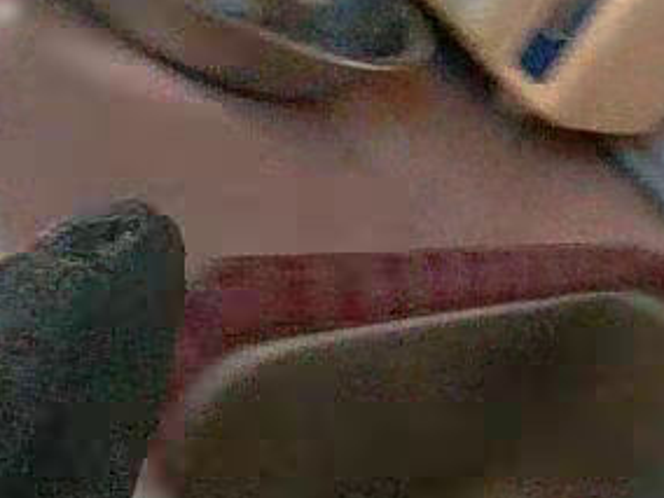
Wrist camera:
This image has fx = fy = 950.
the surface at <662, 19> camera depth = 35.7 centimeters
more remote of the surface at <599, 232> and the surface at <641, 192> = The surface at <641, 192>
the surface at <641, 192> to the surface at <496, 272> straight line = 16.3 centimeters
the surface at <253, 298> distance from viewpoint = 22.6 centimeters
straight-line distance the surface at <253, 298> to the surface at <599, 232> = 19.5 centimeters
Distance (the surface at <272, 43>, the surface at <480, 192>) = 10.8 centimeters
